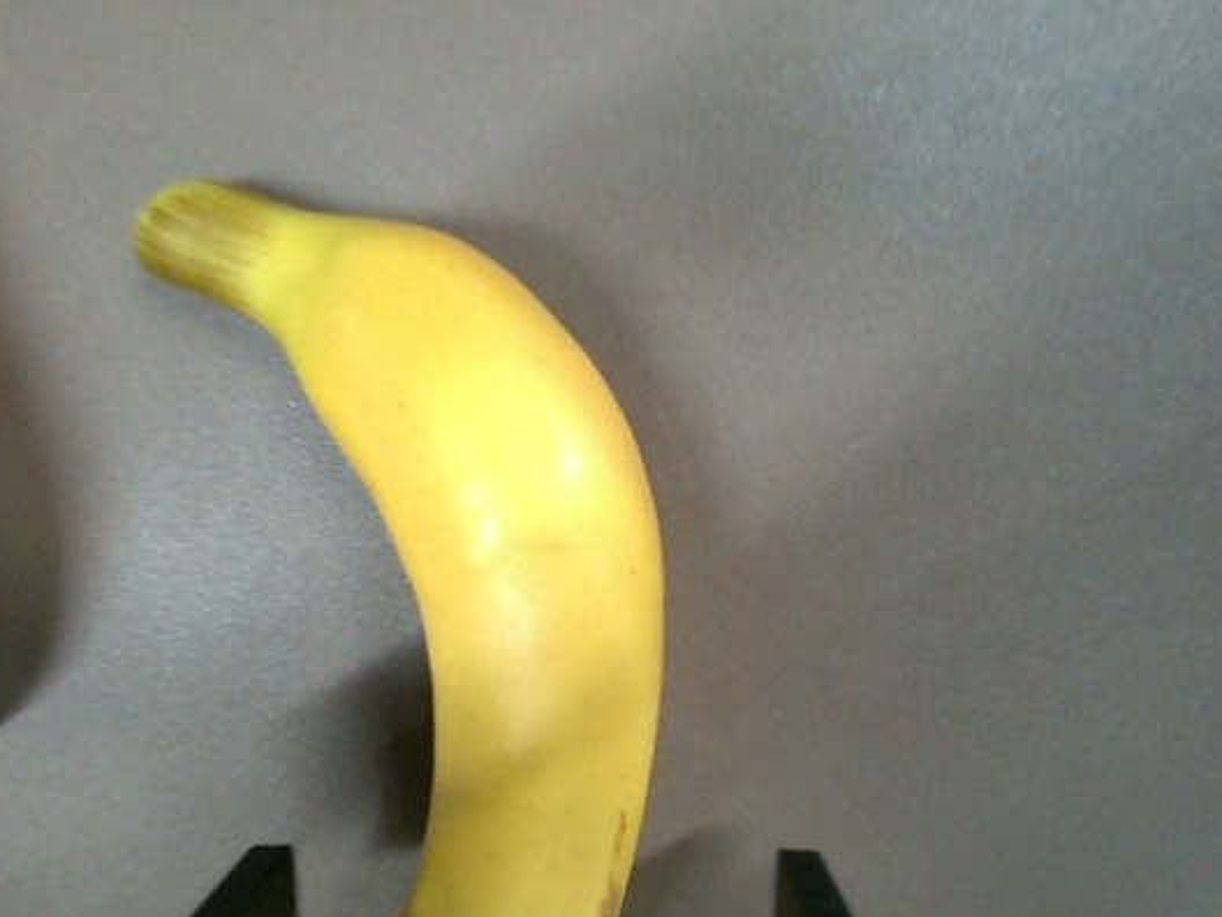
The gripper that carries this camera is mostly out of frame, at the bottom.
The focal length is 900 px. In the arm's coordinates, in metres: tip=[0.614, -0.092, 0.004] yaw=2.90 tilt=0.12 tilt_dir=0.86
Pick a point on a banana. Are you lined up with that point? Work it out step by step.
Banana: at (473, 415)
Going straight down, the gripper lands at: (534, 905)
Offset right in the picture ≈ -0.002 m
Offset up in the picture ≈ 0.089 m
Picture right, in the arm's axes = (cos(yaw), sin(yaw)) = (cos(2.90), sin(2.90)) = (-0.971, 0.239)
Picture up, in the arm's axes = (-sin(yaw), cos(yaw)) = (-0.239, -0.971)
Move = offset right · picture right + offset up · picture up = -0.002 · (-0.971, 0.239) + 0.089 · (-0.239, -0.971) = (-0.019, -0.087) m
New position = tip + move = (0.614, -0.092) + (-0.019, -0.087) = (0.595, -0.179) m
Length of the move = √((-0.019)² + (-0.087)²) = 0.089 m
Lined up (within 0.02 m)? 0.089 ≥ 0.02, so no
